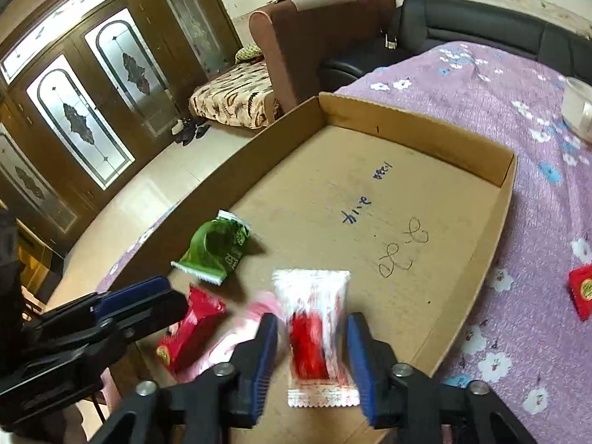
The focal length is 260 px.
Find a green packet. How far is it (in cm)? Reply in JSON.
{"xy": [212, 256], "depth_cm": 16.3}
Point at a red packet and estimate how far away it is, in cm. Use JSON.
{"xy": [180, 346], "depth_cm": 14.4}
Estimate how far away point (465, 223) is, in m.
0.159
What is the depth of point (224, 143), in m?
1.983
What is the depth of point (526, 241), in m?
0.140
